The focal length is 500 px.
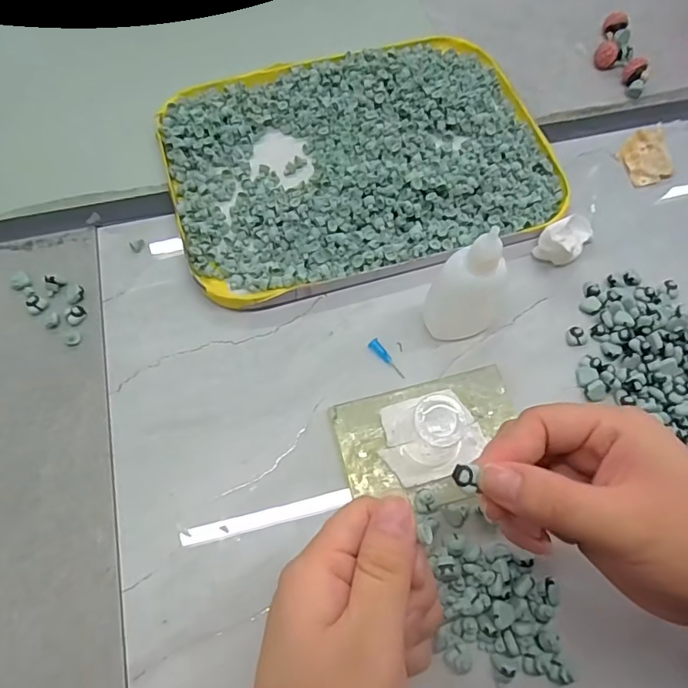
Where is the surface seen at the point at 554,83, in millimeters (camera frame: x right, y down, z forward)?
(177, -219, 423)

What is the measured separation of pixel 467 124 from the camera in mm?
385

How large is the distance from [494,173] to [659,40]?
0.252 metres

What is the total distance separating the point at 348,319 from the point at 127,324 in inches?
5.59

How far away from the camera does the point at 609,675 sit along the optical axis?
24.6cm

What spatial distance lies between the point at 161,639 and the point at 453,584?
0.482 feet

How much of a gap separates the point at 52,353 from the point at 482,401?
26.3 centimetres

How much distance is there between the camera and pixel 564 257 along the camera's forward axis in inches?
13.38

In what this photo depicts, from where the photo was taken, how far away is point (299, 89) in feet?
1.296

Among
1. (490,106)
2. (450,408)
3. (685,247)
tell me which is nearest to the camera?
(450,408)

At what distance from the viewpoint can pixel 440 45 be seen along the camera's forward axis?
421 millimetres

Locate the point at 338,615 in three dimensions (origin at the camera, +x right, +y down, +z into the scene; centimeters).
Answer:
(-0.2, 9.3, 17.3)

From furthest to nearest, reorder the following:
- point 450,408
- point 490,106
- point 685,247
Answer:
1. point 490,106
2. point 685,247
3. point 450,408

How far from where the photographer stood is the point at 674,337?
30.7 centimetres

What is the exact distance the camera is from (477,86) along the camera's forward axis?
405 millimetres

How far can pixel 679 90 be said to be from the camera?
0.423 m

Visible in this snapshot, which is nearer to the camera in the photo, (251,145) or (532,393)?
(532,393)

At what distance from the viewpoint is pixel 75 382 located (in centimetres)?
30.2

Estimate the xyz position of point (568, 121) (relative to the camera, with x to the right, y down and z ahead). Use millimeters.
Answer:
(181, -179, 406)

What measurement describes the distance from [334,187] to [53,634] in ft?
0.993

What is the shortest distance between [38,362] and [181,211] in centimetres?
13.3

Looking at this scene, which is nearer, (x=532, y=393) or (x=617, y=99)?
(x=532, y=393)

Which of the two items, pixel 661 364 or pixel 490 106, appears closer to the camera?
pixel 661 364
